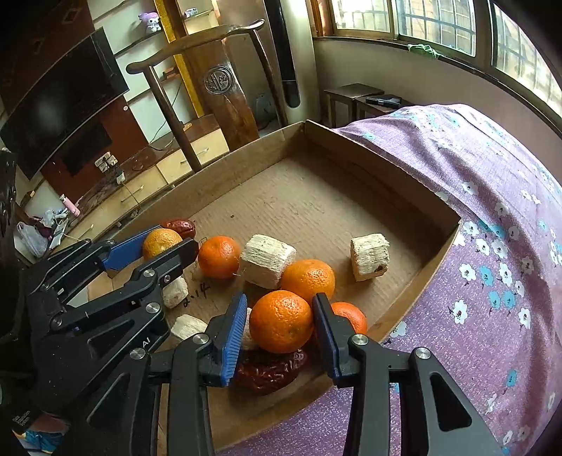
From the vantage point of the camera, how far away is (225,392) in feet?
0.40

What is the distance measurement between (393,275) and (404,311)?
0.169 ft

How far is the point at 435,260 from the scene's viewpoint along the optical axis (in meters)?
0.13

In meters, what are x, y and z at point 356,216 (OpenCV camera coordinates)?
(0.071, -0.023, 0.186)

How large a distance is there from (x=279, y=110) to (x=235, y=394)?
820mm

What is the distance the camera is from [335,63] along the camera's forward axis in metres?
1.24

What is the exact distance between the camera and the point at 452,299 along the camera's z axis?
5.26 inches

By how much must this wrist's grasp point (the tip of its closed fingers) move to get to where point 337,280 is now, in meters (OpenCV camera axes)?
(0.044, -0.007, 0.029)

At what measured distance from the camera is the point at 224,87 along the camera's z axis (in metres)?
0.54

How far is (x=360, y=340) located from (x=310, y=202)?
0.494 ft

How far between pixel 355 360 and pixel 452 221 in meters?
0.15

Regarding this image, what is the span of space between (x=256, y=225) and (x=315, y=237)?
0.05m

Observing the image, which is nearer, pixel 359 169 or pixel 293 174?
pixel 359 169

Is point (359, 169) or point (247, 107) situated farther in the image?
point (247, 107)

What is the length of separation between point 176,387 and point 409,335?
15.4cm

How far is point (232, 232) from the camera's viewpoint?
0.20 metres

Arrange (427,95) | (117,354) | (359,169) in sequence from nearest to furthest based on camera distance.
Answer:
(117,354) → (359,169) → (427,95)

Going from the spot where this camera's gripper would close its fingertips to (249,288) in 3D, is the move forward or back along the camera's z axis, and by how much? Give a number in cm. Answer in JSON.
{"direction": "forward", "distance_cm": 3.3}

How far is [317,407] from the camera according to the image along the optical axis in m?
0.11

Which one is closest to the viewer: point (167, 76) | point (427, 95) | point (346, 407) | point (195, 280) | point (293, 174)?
point (346, 407)

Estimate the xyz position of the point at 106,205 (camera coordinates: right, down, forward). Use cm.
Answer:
(-131.4, -28.1, 125.8)

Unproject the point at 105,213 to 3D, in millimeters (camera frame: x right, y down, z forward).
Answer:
(-1346, -229, 1287)

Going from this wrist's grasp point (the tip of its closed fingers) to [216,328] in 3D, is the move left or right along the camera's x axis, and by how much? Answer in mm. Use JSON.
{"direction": "left", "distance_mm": 27}

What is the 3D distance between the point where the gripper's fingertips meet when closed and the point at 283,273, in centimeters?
2.0

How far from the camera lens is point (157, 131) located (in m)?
1.51

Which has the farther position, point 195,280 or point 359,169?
point 359,169

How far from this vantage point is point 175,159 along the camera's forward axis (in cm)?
137.2
